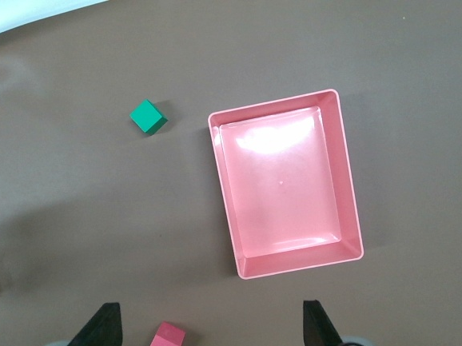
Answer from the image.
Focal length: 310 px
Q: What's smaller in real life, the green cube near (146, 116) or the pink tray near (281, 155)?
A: green cube
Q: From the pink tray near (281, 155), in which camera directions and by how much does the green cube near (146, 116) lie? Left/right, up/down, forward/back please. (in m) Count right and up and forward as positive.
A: (-0.277, +0.073, -0.044)
